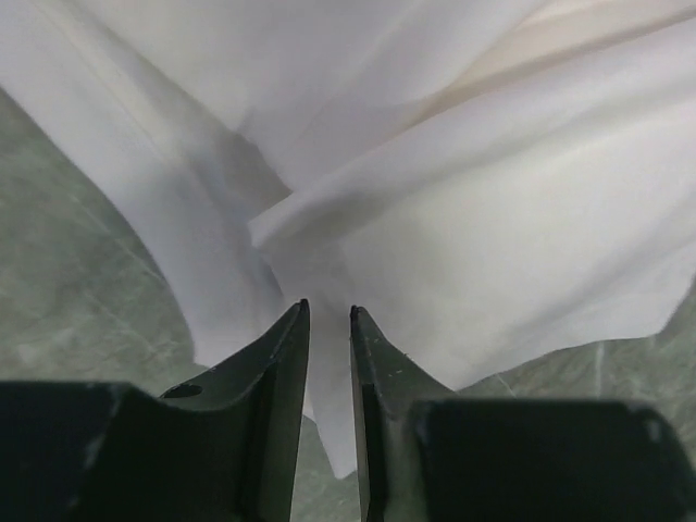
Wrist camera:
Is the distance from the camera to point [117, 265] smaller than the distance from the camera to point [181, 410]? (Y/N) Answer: N
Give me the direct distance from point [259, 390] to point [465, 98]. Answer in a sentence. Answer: Going straight from point [259, 390] to point [465, 98] covers 12.3 centimetres.
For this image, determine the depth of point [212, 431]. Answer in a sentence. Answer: Point [212, 431] is at a depth of 4.7 centimetres.
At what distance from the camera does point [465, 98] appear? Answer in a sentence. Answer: Measured from the camera, point [465, 98] is 14.8 centimetres away.
